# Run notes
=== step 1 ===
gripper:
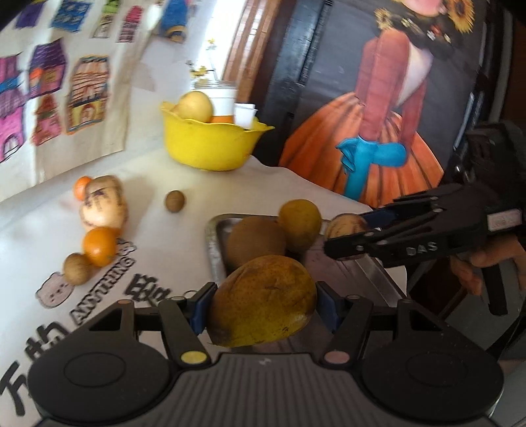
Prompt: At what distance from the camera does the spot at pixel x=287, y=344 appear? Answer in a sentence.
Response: That's 17.5 cm.

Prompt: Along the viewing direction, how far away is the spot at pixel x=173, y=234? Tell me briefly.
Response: Around 25.4 cm.

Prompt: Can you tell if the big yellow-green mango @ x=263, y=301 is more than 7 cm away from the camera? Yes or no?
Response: Yes.

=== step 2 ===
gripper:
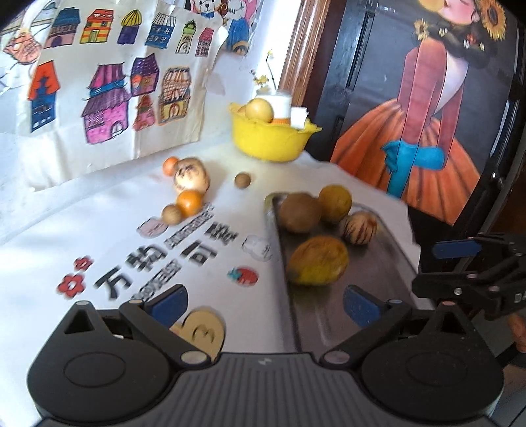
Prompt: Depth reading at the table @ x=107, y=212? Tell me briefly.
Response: Roughly 27.0 cm from the viewpoint.

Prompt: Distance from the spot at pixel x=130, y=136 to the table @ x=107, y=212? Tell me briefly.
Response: Around 12.4 cm.

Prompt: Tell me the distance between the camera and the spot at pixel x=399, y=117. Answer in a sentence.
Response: Its depth is about 68.0 cm.

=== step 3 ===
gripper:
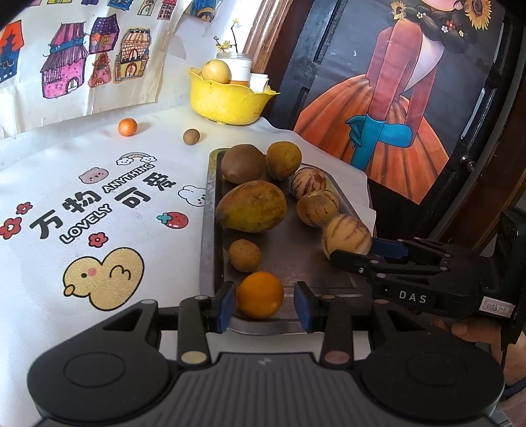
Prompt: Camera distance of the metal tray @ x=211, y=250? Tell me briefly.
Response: Approximately 19.7 cm.

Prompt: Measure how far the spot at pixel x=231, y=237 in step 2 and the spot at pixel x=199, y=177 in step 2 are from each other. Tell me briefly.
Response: Close to 9.6 cm.

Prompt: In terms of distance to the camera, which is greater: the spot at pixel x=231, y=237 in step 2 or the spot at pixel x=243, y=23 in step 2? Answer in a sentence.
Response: The farther one is the spot at pixel x=243, y=23 in step 2.

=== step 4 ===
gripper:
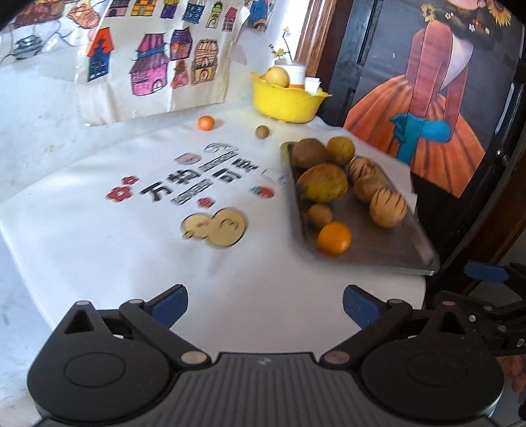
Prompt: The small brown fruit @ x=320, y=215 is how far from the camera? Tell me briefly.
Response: Around 26.8 cm.

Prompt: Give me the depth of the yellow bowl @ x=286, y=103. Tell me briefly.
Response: Somewhere near 51.5 cm.

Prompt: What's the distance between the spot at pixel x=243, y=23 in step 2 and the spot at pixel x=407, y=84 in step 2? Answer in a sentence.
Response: My estimate is 56.9 cm.

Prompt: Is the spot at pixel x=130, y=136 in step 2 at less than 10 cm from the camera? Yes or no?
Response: No.

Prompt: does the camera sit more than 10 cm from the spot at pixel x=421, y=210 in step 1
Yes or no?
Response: Yes.

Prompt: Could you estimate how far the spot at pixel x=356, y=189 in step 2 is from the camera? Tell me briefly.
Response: Roughly 53.7 cm from the viewpoint.

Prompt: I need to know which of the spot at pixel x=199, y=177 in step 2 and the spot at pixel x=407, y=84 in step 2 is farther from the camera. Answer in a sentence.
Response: The spot at pixel x=407, y=84 in step 2 is farther.

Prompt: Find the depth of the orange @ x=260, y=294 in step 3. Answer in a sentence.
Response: The orange @ x=260, y=294 in step 3 sits about 15.9 cm away.

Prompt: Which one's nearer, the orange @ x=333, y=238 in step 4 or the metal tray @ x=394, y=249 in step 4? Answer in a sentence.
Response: The orange is the nearer one.

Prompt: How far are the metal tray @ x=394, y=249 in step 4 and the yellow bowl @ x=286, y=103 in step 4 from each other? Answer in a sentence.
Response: The distance is about 41.3 cm.

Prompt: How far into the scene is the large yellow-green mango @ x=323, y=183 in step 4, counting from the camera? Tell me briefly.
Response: Depth: 28.7 cm.

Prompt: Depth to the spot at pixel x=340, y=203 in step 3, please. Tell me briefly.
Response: 34.6 cm.

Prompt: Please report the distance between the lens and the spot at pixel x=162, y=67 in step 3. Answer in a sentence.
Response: The camera is 39.1 cm from the spot at pixel x=162, y=67 in step 3.

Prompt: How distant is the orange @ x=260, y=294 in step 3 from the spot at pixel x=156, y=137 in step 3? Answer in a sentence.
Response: My estimate is 32.7 cm.

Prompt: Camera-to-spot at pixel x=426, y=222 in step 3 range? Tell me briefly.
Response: Depth: 89.2 cm.

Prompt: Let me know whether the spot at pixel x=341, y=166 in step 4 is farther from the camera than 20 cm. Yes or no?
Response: Yes.

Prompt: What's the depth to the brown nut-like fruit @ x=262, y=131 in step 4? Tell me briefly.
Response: Looks like 44.9 cm.

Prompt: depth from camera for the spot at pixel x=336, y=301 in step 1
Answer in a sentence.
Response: It's about 10.7 cm away.

